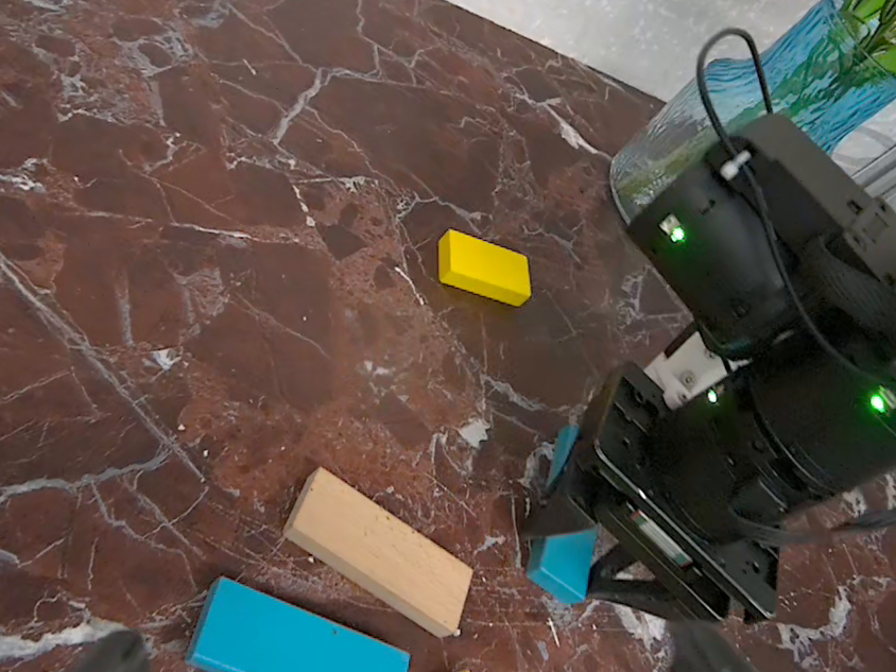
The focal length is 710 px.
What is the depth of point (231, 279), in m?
0.380
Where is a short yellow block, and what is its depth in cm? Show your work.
Pixel: (484, 266)
Edges: (437, 253), (531, 283)
Apparent size = sqrt((531 - 437)^2 + (283 - 253)^2) = 99 px
Real size: about 6.6 cm
Depth = focal length * real size / apparent size = 710 * 6.6 / 99 = 47.3 cm
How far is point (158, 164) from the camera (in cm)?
39.3
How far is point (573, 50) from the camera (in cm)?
67.9
